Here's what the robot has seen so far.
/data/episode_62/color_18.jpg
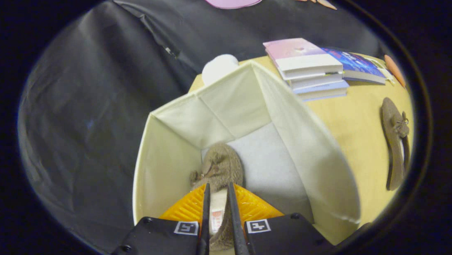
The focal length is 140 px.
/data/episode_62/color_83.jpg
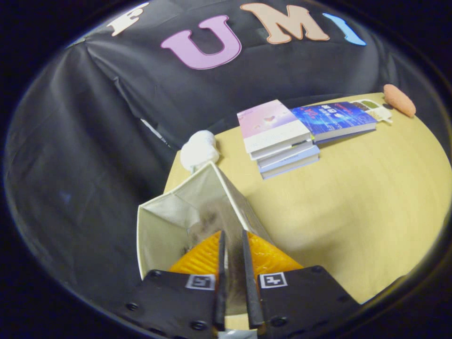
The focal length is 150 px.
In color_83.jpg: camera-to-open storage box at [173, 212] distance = 29.4 cm
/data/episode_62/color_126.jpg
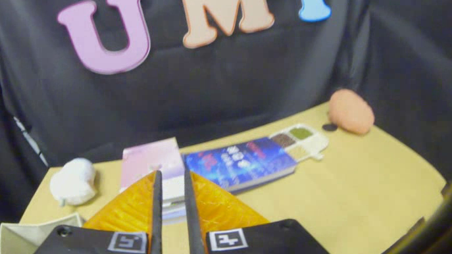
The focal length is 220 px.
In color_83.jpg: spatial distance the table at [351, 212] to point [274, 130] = 28.3 cm
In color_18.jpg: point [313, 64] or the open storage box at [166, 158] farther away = Point [313, 64]
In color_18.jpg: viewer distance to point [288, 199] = 17.9 cm
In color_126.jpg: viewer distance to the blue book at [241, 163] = 52.3 cm
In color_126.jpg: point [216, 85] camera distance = 75.3 cm
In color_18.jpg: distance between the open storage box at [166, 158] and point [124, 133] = 36.7 cm
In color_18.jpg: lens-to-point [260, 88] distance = 20.6 cm
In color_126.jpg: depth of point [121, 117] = 71.0 cm
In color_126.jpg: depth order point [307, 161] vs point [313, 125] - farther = Point [313, 125]
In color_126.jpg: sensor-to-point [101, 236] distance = 6.5 cm
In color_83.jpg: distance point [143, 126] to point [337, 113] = 81.9 cm
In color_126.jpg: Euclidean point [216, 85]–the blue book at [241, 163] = 36.1 cm
